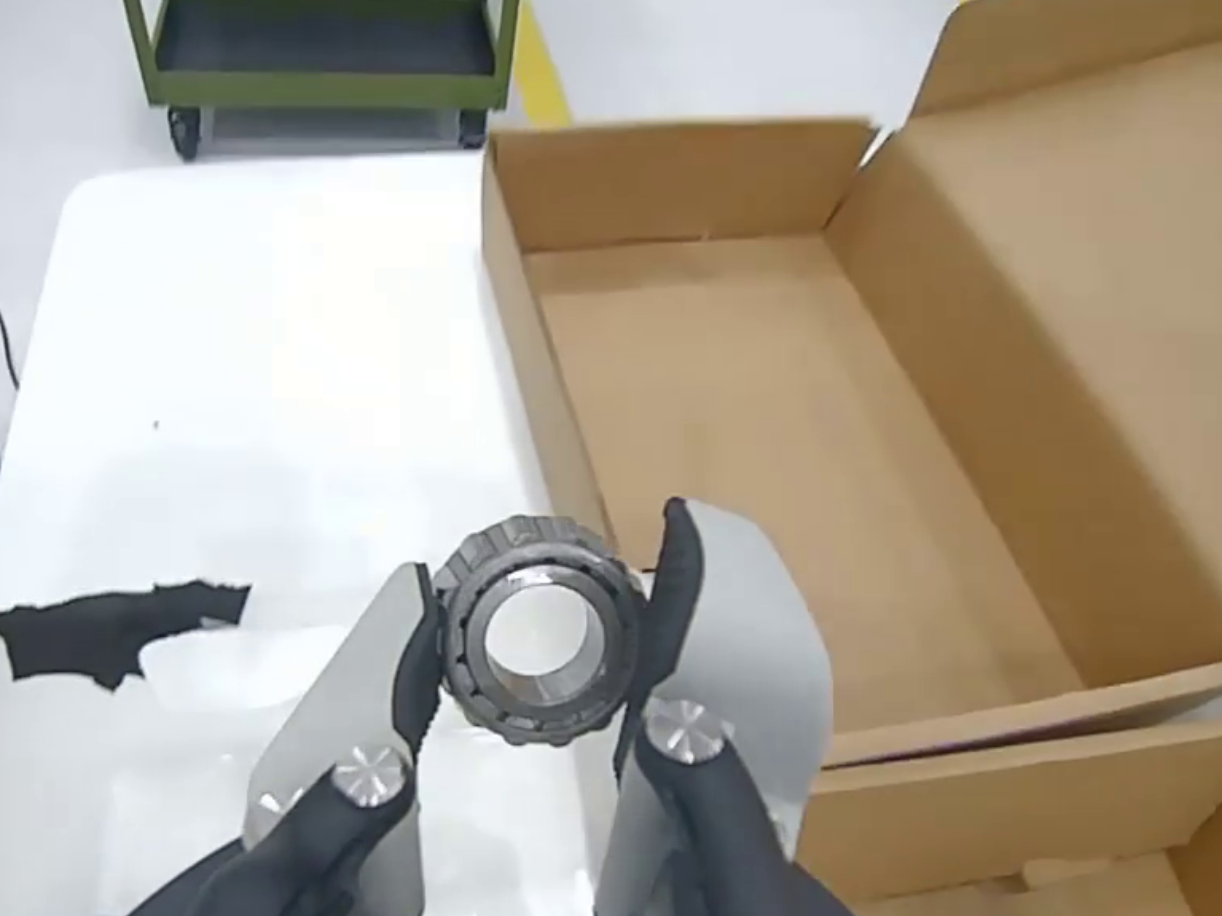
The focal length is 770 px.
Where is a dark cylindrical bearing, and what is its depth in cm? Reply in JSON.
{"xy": [517, 555], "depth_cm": 11.8}
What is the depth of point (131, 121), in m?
1.45
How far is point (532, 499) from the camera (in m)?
0.34
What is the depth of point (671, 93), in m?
1.63
